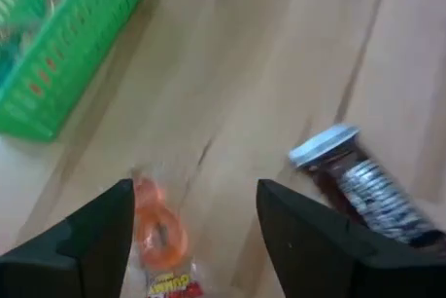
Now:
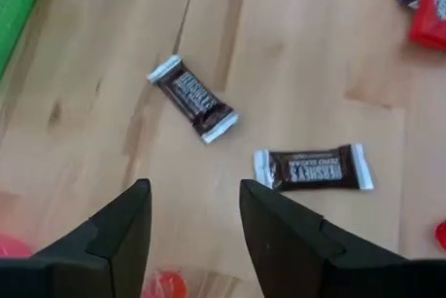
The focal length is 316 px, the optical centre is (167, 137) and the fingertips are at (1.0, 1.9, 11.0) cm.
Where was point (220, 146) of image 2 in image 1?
out of view
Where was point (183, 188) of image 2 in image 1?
out of view
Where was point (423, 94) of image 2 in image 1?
out of view
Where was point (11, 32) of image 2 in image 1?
[89, 58]
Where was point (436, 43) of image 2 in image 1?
out of view
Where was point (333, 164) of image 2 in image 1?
out of view
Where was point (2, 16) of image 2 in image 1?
[80, 34]
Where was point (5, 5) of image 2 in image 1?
[86, 19]
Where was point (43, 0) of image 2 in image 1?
[139, 18]
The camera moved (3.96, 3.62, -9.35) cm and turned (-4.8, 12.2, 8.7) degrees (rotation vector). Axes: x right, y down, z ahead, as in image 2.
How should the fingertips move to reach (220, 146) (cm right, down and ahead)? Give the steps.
Match in image 1: out of view, so can't triangulate
Depth ≈ 23.2 cm
Right of the camera = (x − centre x) × depth ÷ focal length = (220 − 167) × 23.2 ÷ 316 = 3.9 cm
Down from the camera = (y − centre y) × depth ÷ focal length = (146 − 137) × 23.2 ÷ 316 = 0.7 cm
Offset = (right, down, depth) − fingertips = (3.9, 0.7, 23.2) − (1.0, 1.9, 11.0) = (2.9, -1.2, 12.2) cm
Would the fingertips close on that exact spot? no
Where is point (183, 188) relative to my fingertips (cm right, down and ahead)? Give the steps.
Match in image 1: out of view, so can't triangulate
Depth ≈ 22.7 cm
Right of the camera = (x − centre x) × depth ÷ focal length = (183 − 167) × 22.7 ÷ 316 = 1.1 cm
Down from the camera = (y − centre y) × depth ÷ focal length = (188 − 137) × 22.7 ÷ 316 = 3.7 cm
Offset = (right, down, depth) − fingertips = (1.1, 3.7, 22.7) − (1.0, 1.9, 11.0) = (0.1, 1.8, 11.7) cm
Would the fingertips close on that exact spot? no
